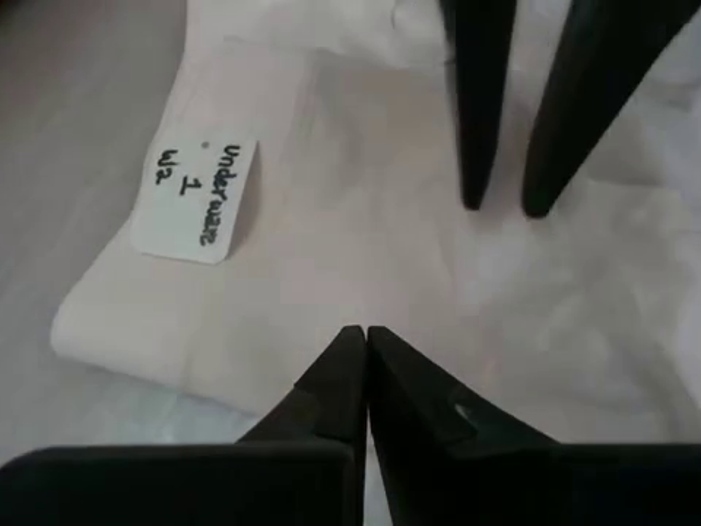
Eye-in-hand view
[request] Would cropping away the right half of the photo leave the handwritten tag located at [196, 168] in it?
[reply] Yes
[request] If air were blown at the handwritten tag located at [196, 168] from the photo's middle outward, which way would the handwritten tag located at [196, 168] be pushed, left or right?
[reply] Left
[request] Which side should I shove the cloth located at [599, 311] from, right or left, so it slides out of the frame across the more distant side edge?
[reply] Right
